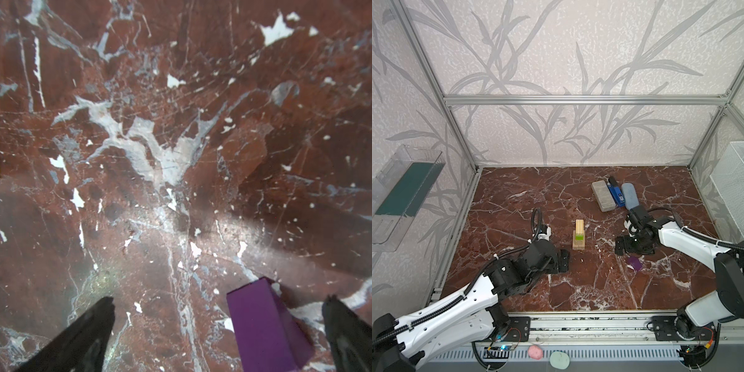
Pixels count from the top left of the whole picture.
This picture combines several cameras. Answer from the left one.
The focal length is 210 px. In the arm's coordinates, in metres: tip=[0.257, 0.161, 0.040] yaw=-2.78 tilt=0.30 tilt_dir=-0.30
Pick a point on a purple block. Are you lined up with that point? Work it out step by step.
Purple block: pixel (265, 329)
Where the gripper would land: (226, 261)
Error right in the picture ≈ 0.024 m
Error up in the picture ≈ -0.025 m
Picture right, in the arm's axes = (cos(yaw), sin(yaw)) = (cos(-2.78), sin(-2.78)) = (-0.935, -0.354)
Picture up, in the arm's axes = (-sin(yaw), cos(yaw)) = (0.354, -0.935)
Move = error right × picture right + error up × picture up = 0.024 × (-0.935, -0.354) + (-0.025) × (0.354, -0.935) = (-0.031, 0.015) m
Target = tip + move = (0.257, 0.161) + (-0.031, 0.015) = (0.226, 0.176) m
Distance to move = √((-0.031)² + 0.015²) = 0.034 m
Lined up (within 0.02 m)? 0.034 ≥ 0.02, so no
